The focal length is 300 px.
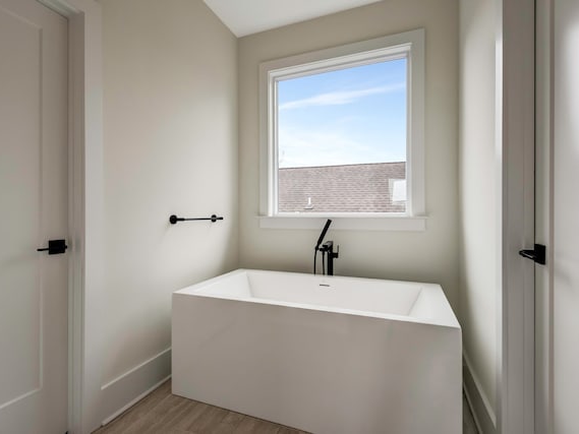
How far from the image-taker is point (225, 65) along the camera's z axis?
8.54ft

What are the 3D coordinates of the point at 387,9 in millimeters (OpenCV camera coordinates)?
(744, -1584, 2291)

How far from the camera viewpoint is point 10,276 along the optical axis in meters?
1.26

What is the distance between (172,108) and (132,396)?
180cm

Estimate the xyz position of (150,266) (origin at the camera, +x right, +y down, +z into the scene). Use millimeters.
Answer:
(-865, 310, 1847)

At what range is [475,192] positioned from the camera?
1.61m

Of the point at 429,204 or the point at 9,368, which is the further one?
the point at 429,204

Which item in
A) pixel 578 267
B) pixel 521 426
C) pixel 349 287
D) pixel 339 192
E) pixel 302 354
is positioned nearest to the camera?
pixel 578 267

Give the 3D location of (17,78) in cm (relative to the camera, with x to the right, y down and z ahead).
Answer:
(-117, -59, 127)

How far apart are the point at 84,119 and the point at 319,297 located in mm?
1760

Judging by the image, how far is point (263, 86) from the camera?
2.71 m

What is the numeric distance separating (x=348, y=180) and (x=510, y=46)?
4.91 ft

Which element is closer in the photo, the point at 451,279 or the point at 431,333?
the point at 431,333

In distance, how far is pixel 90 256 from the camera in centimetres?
146

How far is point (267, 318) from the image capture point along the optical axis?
5.15 feet

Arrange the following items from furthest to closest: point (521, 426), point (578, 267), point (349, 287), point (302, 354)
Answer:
point (349, 287), point (302, 354), point (521, 426), point (578, 267)

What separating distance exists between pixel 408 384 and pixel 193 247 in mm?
1619

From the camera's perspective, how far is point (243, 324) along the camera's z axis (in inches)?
63.7

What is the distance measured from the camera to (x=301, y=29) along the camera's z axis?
8.39 feet

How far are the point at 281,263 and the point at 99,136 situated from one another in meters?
1.65

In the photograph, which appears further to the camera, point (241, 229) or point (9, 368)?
point (241, 229)

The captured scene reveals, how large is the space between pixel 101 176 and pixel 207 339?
1047 millimetres

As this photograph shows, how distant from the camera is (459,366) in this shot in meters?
1.25
